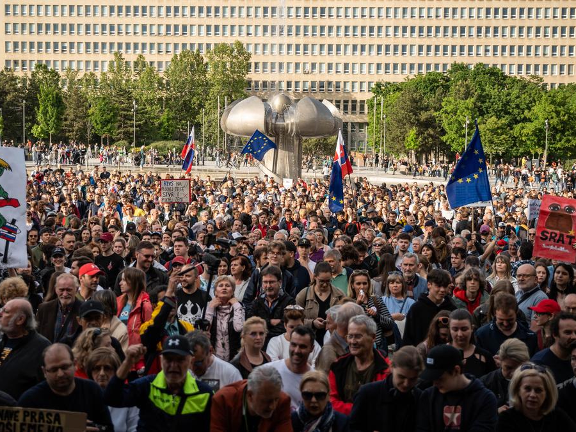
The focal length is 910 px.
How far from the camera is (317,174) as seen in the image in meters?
73.2

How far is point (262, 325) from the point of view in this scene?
288 inches

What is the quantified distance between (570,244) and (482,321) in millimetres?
3504

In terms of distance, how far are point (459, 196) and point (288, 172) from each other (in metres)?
28.2

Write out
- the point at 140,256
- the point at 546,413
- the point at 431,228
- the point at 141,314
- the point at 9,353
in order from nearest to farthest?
the point at 546,413 < the point at 9,353 < the point at 141,314 < the point at 140,256 < the point at 431,228

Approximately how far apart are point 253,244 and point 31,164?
5455 centimetres

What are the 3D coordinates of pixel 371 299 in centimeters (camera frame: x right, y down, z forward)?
(81, 81, 887)

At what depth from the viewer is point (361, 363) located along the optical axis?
263 inches

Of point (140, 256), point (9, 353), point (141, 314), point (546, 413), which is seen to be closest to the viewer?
point (546, 413)

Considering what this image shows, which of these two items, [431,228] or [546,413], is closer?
[546,413]

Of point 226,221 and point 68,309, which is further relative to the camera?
point 226,221

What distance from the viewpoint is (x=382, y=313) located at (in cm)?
869

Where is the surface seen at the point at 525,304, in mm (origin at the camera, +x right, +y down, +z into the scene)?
(2560, 954, 9825)

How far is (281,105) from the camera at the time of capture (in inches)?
1677

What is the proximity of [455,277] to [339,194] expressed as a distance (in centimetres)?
1006

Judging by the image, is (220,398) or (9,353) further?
(9,353)

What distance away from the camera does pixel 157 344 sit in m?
6.99

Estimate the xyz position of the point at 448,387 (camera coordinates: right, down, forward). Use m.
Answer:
(1.03, 1.10, 5.83)

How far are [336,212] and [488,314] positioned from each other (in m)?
12.9

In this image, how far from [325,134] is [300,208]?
2215 centimetres

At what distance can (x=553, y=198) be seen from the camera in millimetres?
12550

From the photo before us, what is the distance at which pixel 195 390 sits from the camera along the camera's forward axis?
5841mm

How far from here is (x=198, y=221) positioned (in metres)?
21.5
